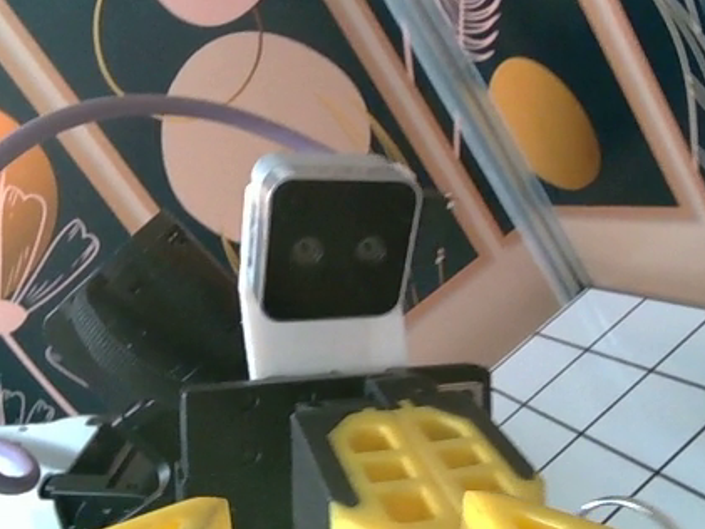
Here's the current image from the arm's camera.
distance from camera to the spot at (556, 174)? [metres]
roughly 0.840 m

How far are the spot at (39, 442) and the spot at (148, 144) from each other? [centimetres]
roughly 50.4 cm

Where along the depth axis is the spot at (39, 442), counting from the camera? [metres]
roughly 0.307 m

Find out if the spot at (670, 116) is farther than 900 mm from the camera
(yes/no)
no

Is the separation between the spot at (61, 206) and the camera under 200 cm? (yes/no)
yes

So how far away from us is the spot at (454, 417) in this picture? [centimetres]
roughly 17.2 cm

